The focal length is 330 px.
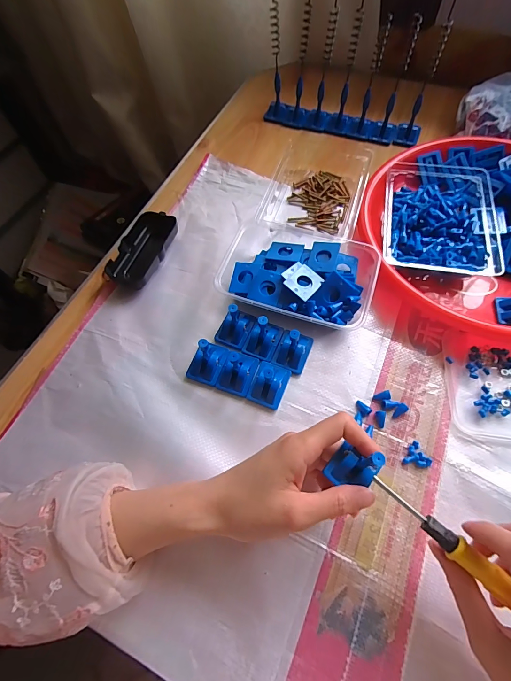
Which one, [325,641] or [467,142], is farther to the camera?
[467,142]

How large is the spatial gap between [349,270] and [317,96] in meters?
0.327

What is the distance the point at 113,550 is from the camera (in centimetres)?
23.7

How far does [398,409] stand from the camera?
32.5 cm

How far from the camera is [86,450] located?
321mm

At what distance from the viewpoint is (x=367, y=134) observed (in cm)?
52.1

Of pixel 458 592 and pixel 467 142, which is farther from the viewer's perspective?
pixel 467 142

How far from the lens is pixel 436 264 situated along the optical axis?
1.212 feet

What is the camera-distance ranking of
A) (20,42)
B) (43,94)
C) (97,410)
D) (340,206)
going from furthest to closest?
(43,94) → (20,42) → (340,206) → (97,410)

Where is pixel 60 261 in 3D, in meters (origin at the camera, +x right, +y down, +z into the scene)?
(-0.639, -0.258, 1.093)

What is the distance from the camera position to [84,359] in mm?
370

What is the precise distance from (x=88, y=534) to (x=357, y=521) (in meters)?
0.213

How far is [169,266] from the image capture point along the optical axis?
427 millimetres

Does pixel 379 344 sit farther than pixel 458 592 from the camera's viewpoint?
Yes

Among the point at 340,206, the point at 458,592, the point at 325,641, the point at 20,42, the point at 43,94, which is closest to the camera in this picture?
the point at 458,592

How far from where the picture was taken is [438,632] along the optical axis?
0.252m

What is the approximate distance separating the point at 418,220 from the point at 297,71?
1.031ft

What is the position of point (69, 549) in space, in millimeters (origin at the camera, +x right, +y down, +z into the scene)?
(-123, 138, 221)

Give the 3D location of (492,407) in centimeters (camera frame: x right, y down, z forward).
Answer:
(22.7, 6.4, 31.9)

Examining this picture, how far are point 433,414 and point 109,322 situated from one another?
1.194 ft

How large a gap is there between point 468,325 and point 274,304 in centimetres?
20.9

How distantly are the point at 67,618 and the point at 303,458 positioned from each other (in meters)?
0.187

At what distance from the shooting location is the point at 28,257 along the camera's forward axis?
101.9 cm
